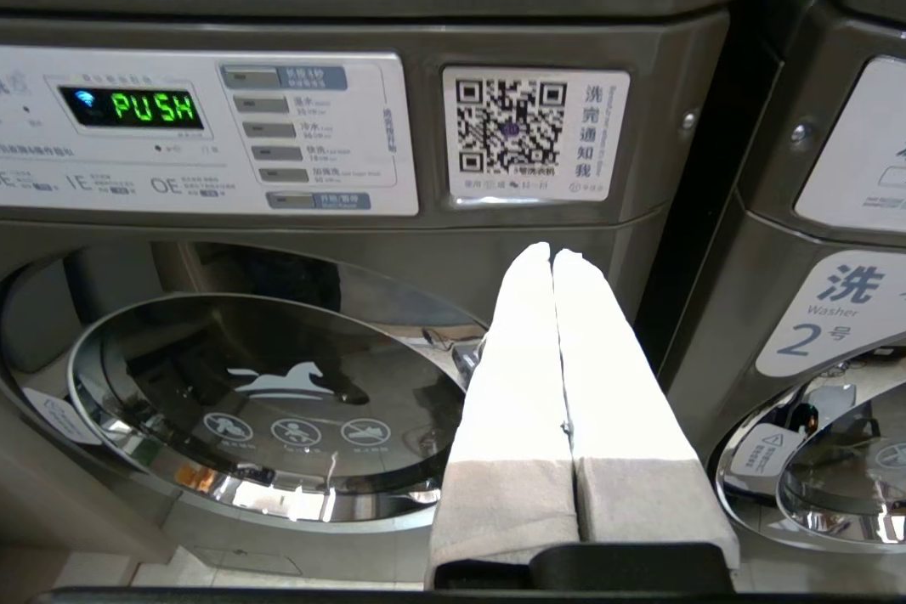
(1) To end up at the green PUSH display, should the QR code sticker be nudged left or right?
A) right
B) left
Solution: B) left
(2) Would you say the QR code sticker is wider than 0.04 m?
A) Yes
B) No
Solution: A) Yes
